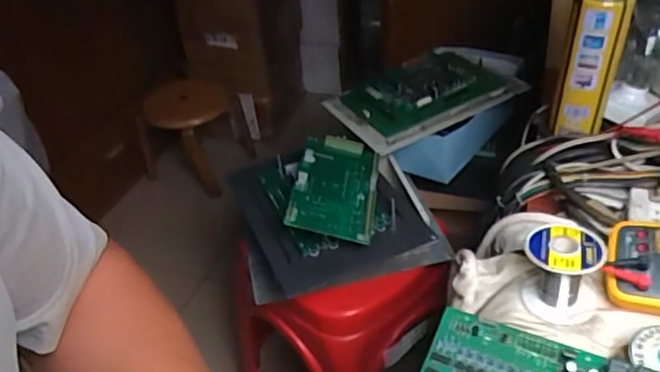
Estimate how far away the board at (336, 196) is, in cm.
83.1
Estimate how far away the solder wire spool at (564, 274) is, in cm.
50.3
